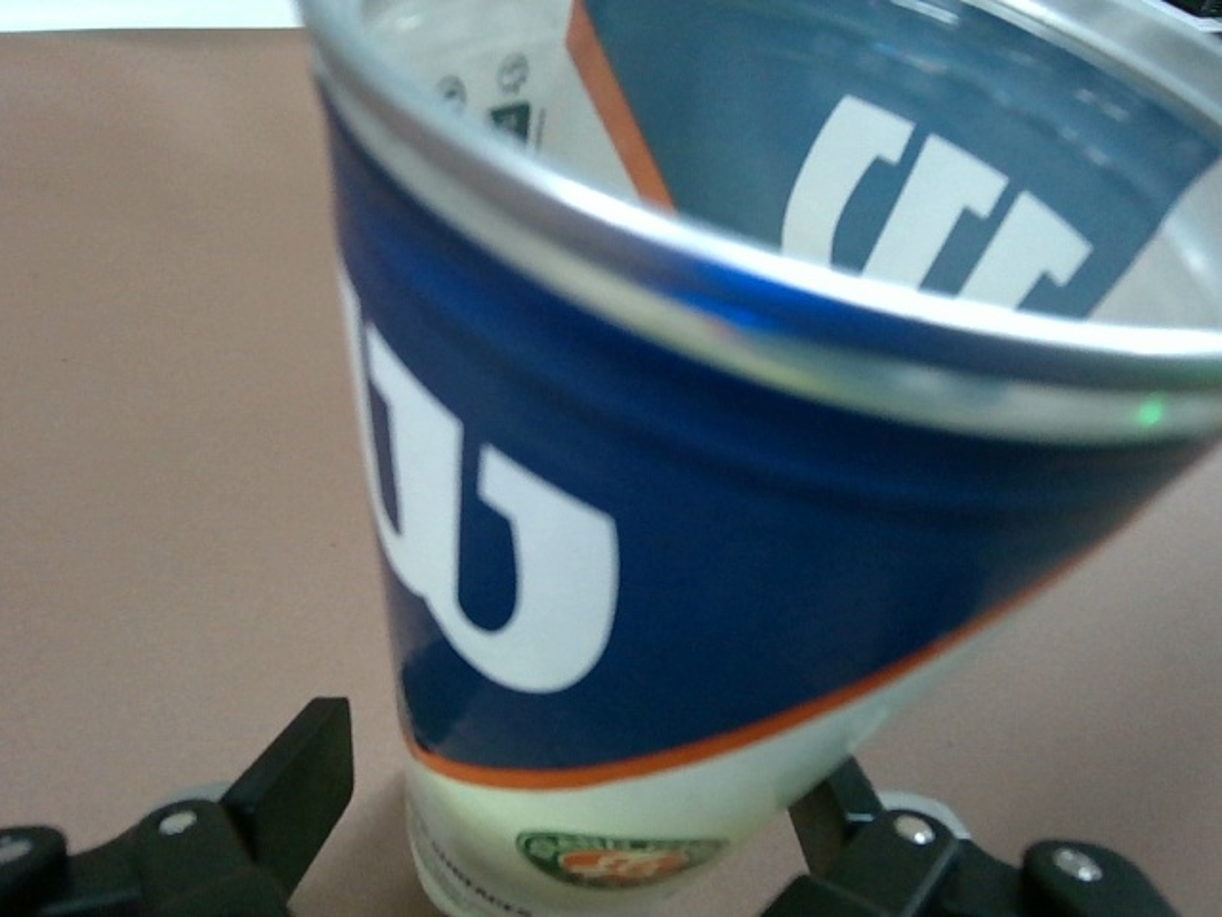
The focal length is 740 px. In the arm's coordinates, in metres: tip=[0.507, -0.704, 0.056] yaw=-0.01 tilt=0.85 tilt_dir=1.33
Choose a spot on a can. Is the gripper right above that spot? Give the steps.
Can: pixel (631, 518)
Spot straight below the gripper: (528, 830)
Error right in the picture ≈ -0.014 m (as if seen from straight overhead; perspective puts the point's pixel right of the landing spot)
Error up in the picture ≈ -0.020 m (as if seen from straight overhead; perspective puts the point's pixel above the landing spot)
Picture right, in the arm's axes = (cos(yaw), sin(yaw)) = (cos(-0.01), sin(-0.01)) = (1.000, -0.010)
Picture up, in the arm's axes = (-sin(yaw), cos(yaw)) = (0.010, 1.000)
Move = error right × picture right + error up × picture up = -0.014 × (1.000, -0.010) + (-0.020) × (0.010, 1.000) = (-0.014, -0.020) m
Goal = tip + move = (0.507, -0.704) + (-0.014, -0.020) = (0.493, -0.724) m
Length of the move = √((-0.014)² + (-0.020)²) = 0.024 m
Lined up (within 0.02 m)? 0.024 ≥ 0.02, so no
